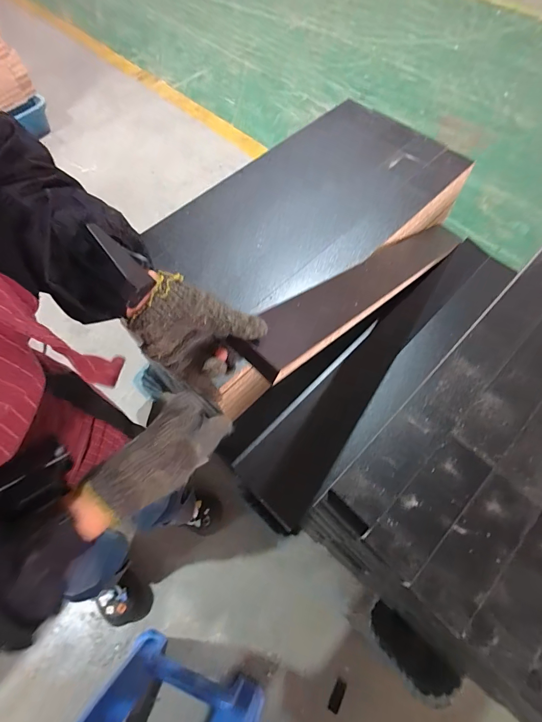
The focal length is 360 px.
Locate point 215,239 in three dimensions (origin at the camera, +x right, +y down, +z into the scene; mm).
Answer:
(-112, -247, 726)

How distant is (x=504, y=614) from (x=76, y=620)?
103.4 cm

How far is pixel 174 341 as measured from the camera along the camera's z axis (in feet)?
1.253

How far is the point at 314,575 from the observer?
3.018ft

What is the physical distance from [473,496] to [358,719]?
2.600ft

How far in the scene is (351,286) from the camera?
53.9cm

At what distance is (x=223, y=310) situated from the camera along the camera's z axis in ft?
1.212

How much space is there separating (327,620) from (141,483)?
817 millimetres

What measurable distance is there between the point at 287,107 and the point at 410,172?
142.5cm

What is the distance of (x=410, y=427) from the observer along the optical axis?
1.784 feet

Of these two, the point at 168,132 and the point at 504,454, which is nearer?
the point at 504,454

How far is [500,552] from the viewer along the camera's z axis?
46.4 cm

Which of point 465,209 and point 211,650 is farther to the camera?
point 465,209

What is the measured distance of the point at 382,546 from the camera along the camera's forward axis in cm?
47.1

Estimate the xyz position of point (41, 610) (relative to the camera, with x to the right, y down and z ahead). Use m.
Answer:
(-0.168, 0.183, 0.262)

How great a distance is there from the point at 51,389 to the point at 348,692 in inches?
42.23

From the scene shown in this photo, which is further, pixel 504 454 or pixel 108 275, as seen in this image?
pixel 504 454

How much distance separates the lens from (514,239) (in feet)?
5.150

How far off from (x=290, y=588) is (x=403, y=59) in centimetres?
260.2

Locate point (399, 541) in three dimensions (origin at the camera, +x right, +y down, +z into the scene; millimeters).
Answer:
(169, 238, 472)

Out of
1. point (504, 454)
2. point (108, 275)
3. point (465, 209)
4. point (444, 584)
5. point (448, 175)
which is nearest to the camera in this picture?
point (108, 275)

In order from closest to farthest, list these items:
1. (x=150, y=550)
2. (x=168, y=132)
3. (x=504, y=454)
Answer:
(x=504, y=454)
(x=150, y=550)
(x=168, y=132)

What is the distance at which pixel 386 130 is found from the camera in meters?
0.856
